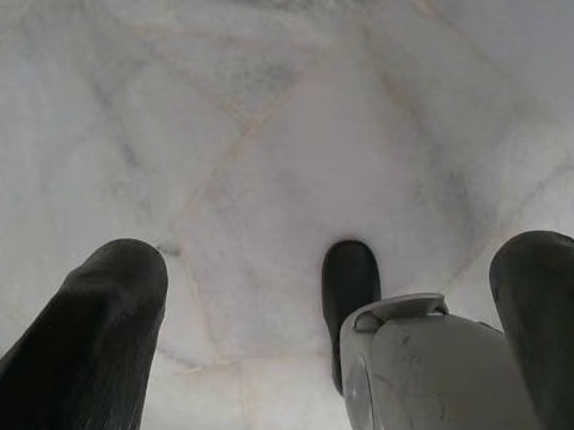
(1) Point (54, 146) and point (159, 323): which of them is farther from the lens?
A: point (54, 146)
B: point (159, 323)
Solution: A
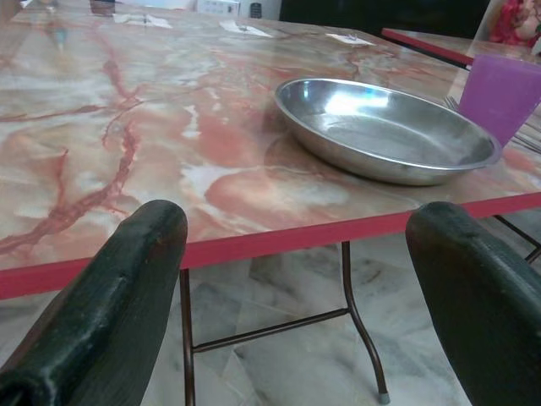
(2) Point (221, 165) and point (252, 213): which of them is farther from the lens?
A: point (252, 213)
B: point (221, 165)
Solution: B
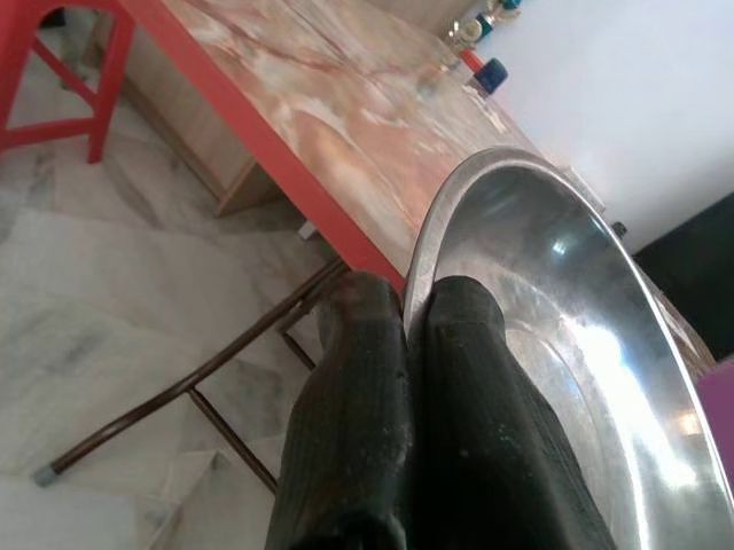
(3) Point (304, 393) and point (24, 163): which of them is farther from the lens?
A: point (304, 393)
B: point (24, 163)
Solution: B
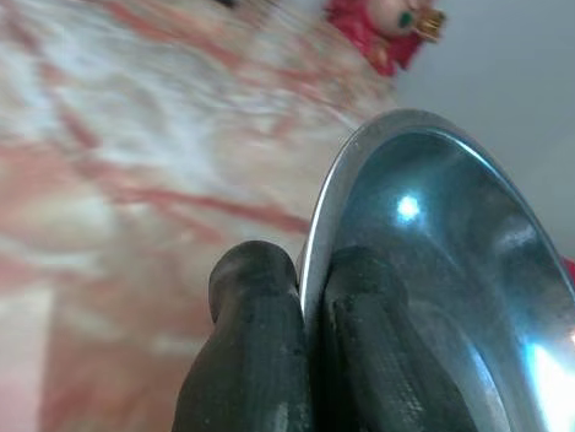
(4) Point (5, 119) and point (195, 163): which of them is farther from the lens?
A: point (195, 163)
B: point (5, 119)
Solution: A
